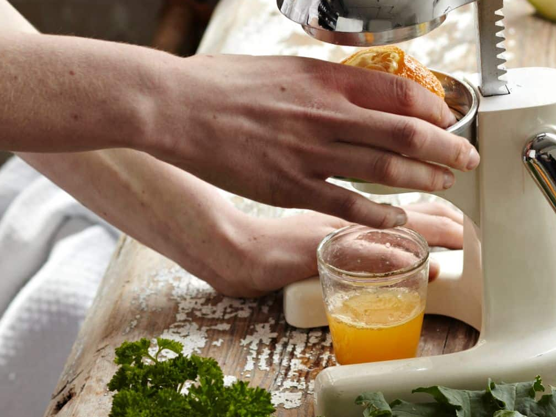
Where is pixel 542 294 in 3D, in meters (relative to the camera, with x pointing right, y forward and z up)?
(0.21, 0.95, -0.07)

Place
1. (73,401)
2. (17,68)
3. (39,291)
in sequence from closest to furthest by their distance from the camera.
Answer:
(17,68) → (73,401) → (39,291)

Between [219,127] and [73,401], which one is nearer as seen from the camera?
[219,127]

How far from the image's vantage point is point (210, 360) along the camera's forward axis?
85 cm

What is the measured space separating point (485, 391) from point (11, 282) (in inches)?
40.1

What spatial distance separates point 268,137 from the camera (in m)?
0.86

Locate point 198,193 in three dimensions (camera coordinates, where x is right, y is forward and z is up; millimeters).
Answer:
(-74, 1130, 14)

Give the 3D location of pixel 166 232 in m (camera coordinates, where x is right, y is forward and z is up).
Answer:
(-0.11, 1.13, -0.02)

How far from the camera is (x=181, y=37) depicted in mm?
2270

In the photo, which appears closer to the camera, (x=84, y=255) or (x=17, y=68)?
(x=17, y=68)

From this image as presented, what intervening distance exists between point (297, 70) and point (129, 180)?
30 centimetres

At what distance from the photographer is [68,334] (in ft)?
5.12

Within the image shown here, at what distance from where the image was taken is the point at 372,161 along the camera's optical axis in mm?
862

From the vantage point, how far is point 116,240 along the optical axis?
1782 millimetres

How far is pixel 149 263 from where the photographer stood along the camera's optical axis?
4.01 feet

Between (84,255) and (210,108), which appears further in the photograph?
(84,255)

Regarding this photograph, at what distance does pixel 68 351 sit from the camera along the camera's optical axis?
158 centimetres

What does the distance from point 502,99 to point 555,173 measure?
2.8 inches

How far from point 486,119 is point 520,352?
0.19m

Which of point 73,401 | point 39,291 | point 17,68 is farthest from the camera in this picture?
point 39,291

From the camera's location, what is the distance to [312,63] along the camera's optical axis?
0.88 meters

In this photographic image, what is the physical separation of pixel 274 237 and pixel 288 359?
0.43ft

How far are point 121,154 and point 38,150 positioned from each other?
29 centimetres
